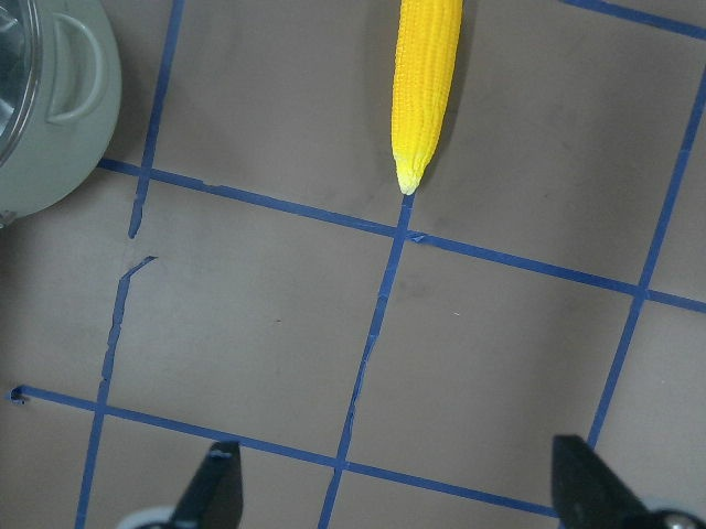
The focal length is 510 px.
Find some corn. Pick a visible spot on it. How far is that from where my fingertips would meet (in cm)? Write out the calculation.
Where the fingertips would meet: pixel (393, 450), depth ≈ 16.0 cm
Corn: pixel (430, 22), depth ≈ 41.1 cm
Forward = object depth − fingertip depth = 41.1 − 16.0 = 25.1 cm
Right of the fingertips ≈ 4.9 cm
Down from the fingertips ≈ -25.4 cm
Distance = √(forward² + right² + down²) = √(25.1² + 4.9² + (-25.4)²) = 36.0 cm
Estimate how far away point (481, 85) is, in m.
0.461
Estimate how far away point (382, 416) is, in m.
0.505
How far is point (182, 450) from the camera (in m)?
0.511
